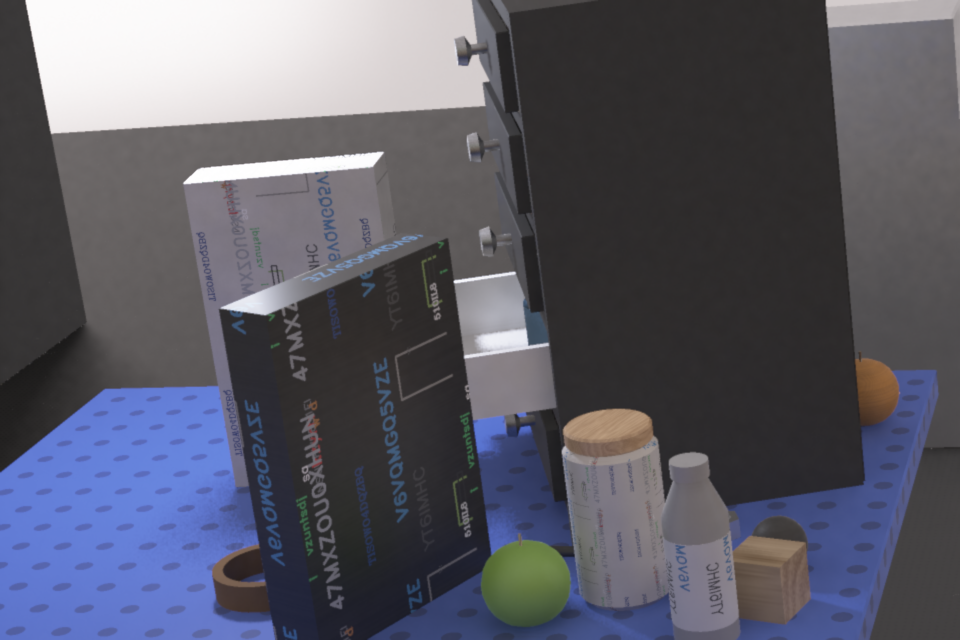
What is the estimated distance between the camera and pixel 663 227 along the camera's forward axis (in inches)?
75.31

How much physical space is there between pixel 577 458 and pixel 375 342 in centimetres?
18.7

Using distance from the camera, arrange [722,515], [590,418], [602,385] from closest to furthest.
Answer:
1. [722,515]
2. [590,418]
3. [602,385]

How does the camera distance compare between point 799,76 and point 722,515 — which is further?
point 799,76

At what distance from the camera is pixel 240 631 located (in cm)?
187.0

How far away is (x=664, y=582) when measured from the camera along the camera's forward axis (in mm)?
1815

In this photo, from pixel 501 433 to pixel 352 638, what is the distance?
0.47 metres

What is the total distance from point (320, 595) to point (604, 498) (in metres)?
0.24

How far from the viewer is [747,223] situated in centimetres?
191.8

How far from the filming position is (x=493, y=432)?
2249mm

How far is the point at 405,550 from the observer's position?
6.057ft

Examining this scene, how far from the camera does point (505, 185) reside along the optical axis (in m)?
2.11

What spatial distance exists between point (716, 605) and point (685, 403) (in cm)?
28.3

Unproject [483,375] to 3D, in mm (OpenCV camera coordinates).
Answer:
(3, 49, 1966)

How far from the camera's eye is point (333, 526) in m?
1.78

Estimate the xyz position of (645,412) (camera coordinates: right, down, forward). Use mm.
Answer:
(145, 81, 1960)

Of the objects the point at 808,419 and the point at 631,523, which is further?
the point at 808,419
